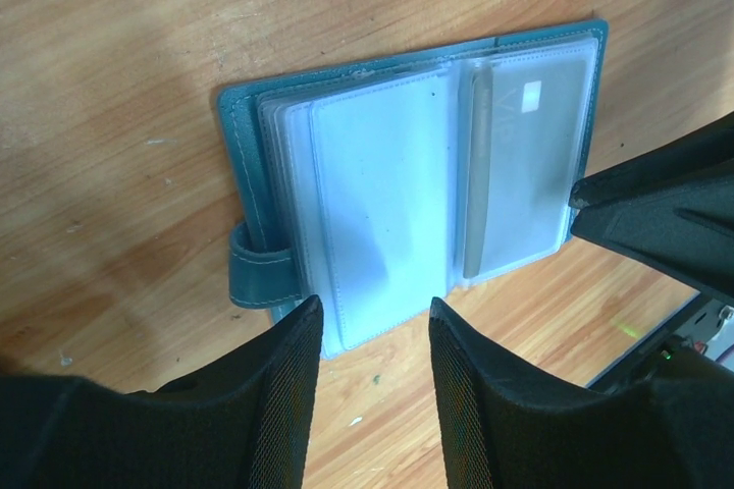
For alignment with the card holder seen at (408, 155), would you move the gripper left or right?
(a) right (b) left
(a)
Along the line the hand is pointing, how far ahead of the fingertips does the card holder seen at (408, 155) lie?
(a) 0.017 meters (b) 0.079 meters (c) 0.037 meters
(c)
